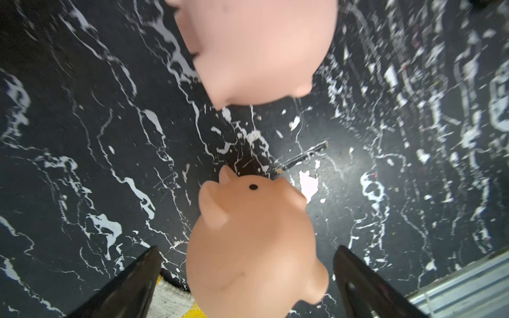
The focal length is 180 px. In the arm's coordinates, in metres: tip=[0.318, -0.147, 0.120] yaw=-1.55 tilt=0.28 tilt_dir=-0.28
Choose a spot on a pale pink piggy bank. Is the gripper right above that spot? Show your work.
Pale pink piggy bank: at (260, 43)
Going straight down, the gripper lands at: (246, 235)
Offset right in the picture ≈ 0.008 m
Offset up in the picture ≈ 0.103 m
Picture right, in the arm's axes = (cos(yaw), sin(yaw)) = (cos(-1.55), sin(-1.55)) = (0.021, -1.000)
Picture up, in the arm's axes = (-sin(yaw), cos(yaw)) = (1.000, 0.021)
Move = offset right * picture right + offset up * picture up = 0.008 * (0.021, -1.000) + 0.103 * (1.000, 0.021) = (0.103, -0.006) m
Target = tip + move = (0.318, -0.147) + (0.103, -0.006) = (0.421, -0.153) m
Distance to move = sqrt(0.103^2 + (-0.006)^2) = 0.103 m
Lined up (within 0.02 m)? 0.103 >= 0.02, so no
